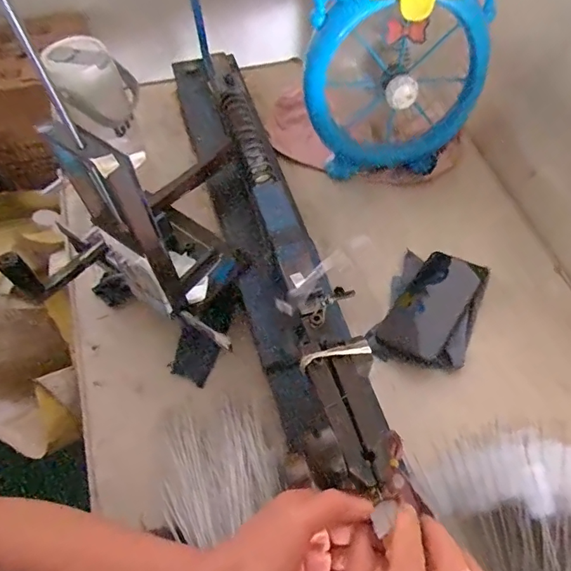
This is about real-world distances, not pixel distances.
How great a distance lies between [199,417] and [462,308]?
32.7 cm

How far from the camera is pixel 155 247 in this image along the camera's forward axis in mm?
398

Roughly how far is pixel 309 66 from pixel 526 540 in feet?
1.82

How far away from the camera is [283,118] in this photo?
2.493 feet

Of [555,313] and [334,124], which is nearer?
[555,313]

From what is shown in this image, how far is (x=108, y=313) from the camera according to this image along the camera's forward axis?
0.58 metres

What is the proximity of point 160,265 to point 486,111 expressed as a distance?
0.51 meters

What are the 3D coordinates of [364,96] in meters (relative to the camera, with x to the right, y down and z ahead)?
(0.106, -0.242, 0.618)

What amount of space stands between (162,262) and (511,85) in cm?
52.0

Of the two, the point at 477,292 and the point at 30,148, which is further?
the point at 30,148

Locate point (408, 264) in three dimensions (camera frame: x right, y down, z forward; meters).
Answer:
(0.163, -0.025, 0.595)

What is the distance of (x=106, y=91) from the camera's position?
0.61 m

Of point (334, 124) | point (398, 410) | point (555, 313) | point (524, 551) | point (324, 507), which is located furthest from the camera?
point (334, 124)

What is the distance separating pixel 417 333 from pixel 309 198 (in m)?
0.26

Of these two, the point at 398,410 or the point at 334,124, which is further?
the point at 334,124

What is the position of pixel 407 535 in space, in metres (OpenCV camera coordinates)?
(0.074, 0.151, 0.259)

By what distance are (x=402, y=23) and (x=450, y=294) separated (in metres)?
0.31

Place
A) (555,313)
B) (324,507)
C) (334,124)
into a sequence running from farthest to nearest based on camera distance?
1. (334,124)
2. (555,313)
3. (324,507)

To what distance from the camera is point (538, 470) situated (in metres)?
0.35

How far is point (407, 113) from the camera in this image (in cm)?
65.1

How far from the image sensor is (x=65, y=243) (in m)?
0.71

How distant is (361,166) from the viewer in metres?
0.68

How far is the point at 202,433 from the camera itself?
488mm
